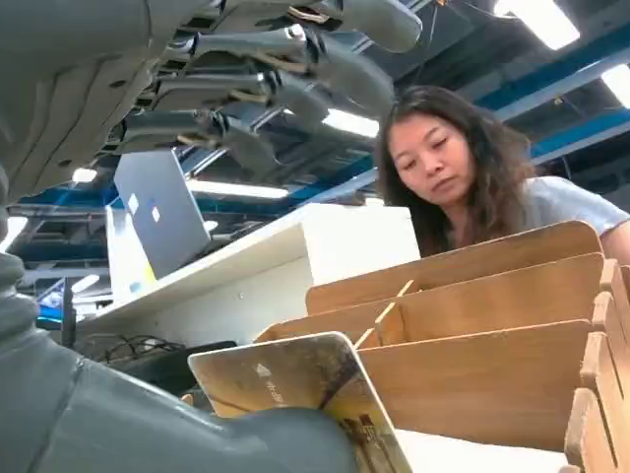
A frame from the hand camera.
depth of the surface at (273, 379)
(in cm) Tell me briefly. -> Roughly 9.1 cm.
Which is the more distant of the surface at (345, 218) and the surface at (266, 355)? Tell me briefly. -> The surface at (345, 218) is further.
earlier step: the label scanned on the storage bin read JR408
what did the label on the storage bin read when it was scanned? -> JR408
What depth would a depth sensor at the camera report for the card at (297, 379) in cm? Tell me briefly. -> The camera is 8.7 cm from the card at (297, 379).
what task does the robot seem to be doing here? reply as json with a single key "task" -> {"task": "handling a card next to a wooden divided organizer"}
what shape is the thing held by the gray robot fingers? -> it's a flat rectangle with rounded corners.
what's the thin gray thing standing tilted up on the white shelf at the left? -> looks like an open laptop
